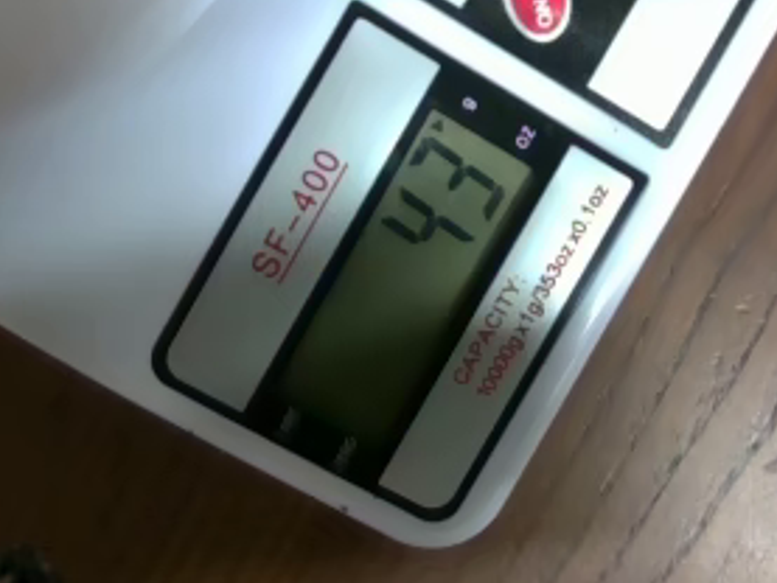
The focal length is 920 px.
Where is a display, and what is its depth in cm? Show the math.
Location: (360, 376)
Edge pixels: (329, 424), (487, 143)
Apparent size = √((487 − 329)² + (424 − 143)²) = 322 px
Real size ≈ 5.2 cm
Distance = focal length × real size / apparent size = 920 × 5.2 / 322 = 14.9 cm
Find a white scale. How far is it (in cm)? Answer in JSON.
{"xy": [248, 63], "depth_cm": 14.2}
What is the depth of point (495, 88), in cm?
14.7
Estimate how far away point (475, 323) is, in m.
0.150
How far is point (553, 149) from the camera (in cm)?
14.9
